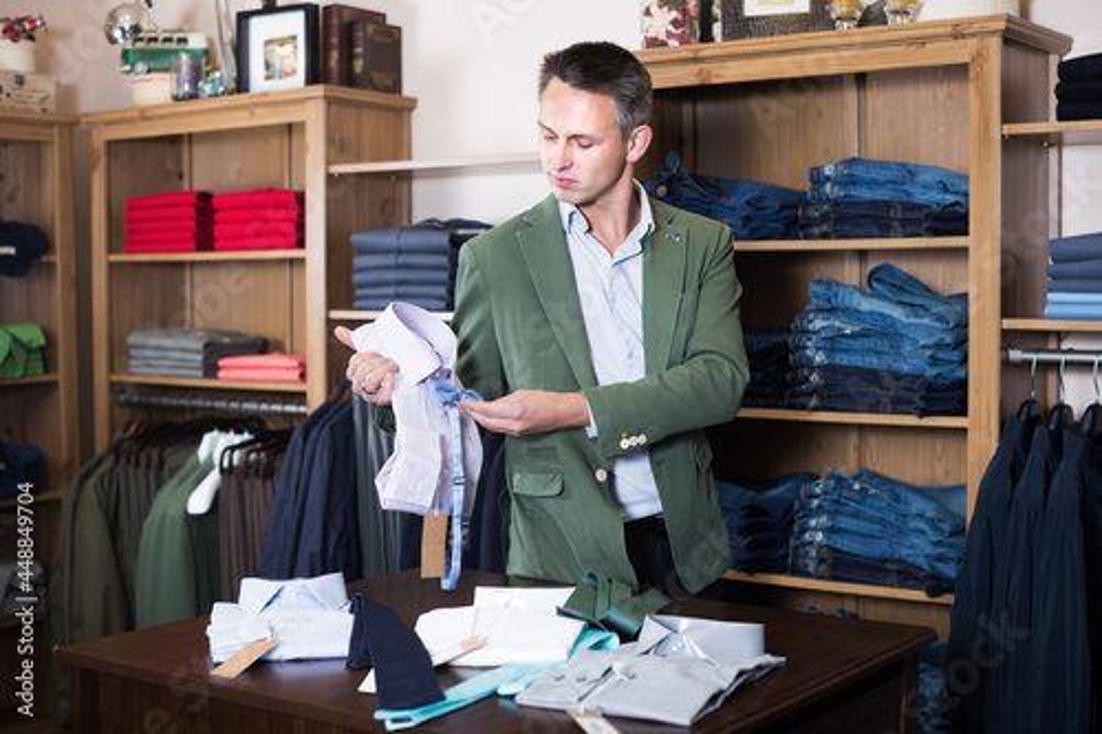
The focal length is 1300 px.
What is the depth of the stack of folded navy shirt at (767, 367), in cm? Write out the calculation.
Edges: (767, 327), (766, 408)
Physical size ≈ 20.9 cm
Size in the image = √((767 - 766)² + (408 - 327)²) = 81 px
Depth = focal length · physical size / size in the image = 1300 · 20.9 / 81 = 335.4 cm
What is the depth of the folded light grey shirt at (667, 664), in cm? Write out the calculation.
Edges: (516, 701), (785, 660)
Physical size ≈ 33.7 cm
Size in the image = √((785 - 516)² + (701 - 660)²) = 272 px
Depth = focal length · physical size / size in the image = 1300 · 33.7 / 272 = 161.1 cm
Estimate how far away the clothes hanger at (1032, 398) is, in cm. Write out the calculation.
Edges: (1035, 356), (1021, 417)
Physical size ≈ 14.5 cm
Size in the image = √((1035 - 1021)² + (417 - 356)²) = 63 px
Depth = focal length · physical size / size in the image = 1300 · 14.5 / 63 = 299.2 cm
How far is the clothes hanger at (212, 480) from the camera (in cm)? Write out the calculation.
Edges: (234, 432), (187, 512)
Physical size ≈ 29.2 cm
Size in the image = √((234 - 187)² + (512 - 432)²) = 93 px
Depth = focal length · physical size / size in the image = 1300 · 29.2 / 93 = 408.2 cm
